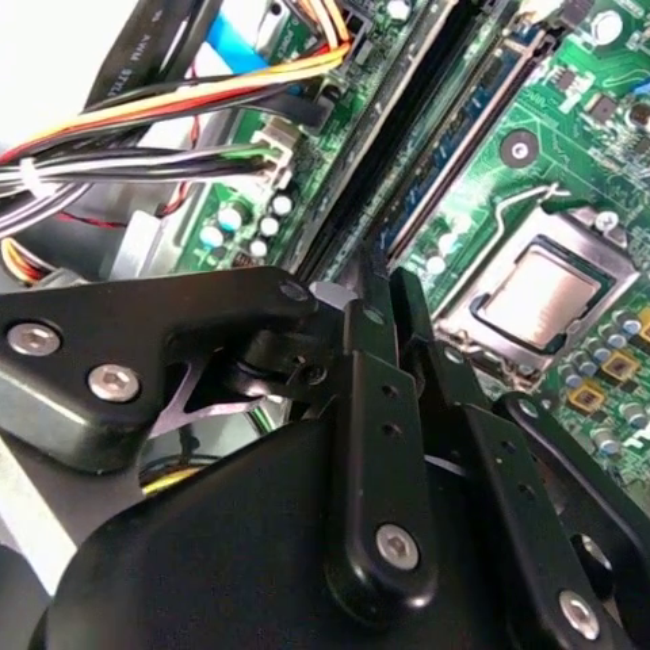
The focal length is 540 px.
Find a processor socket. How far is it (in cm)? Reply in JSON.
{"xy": [526, 305], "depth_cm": 19.1}
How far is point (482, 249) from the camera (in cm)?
18.4
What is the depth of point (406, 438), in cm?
8.6
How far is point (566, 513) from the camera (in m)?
0.11
